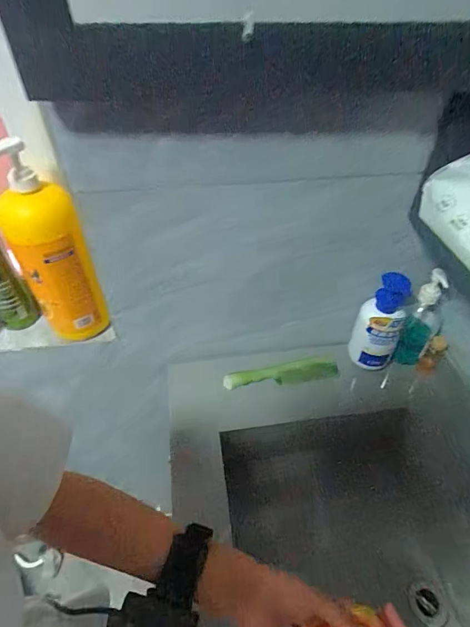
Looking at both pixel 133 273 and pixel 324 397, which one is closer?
pixel 133 273

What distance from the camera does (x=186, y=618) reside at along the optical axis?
341mm

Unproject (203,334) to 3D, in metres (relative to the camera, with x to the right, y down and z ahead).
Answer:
(-0.055, 0.038, 0.665)

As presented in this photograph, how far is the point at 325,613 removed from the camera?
33.8cm

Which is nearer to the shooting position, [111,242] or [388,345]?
[111,242]

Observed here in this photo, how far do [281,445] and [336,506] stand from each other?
0.13 metres

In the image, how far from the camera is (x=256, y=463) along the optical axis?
64.7cm

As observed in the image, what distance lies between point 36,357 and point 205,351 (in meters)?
0.29

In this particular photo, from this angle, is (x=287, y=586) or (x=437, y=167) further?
(x=437, y=167)

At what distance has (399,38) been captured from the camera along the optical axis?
0.36 m

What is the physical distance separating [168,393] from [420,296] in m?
0.51

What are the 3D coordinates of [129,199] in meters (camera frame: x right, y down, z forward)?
(-0.127, -0.137, 0.454)

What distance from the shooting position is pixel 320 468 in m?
0.64

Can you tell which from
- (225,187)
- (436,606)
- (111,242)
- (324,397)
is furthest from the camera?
(324,397)

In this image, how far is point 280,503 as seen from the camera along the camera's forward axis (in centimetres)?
64.6

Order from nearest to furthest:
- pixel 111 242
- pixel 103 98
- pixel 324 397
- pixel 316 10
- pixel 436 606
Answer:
pixel 316 10 → pixel 103 98 → pixel 111 242 → pixel 436 606 → pixel 324 397

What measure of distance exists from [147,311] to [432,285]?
18.06 inches

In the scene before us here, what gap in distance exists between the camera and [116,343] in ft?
2.12

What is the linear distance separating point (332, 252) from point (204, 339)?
26.7 cm

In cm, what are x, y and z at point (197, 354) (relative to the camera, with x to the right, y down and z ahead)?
(-7.0, 7.7, 70.6)

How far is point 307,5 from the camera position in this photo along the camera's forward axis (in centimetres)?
24.5

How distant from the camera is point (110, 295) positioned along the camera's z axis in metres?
0.56

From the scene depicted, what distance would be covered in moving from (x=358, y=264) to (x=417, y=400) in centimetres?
30.3
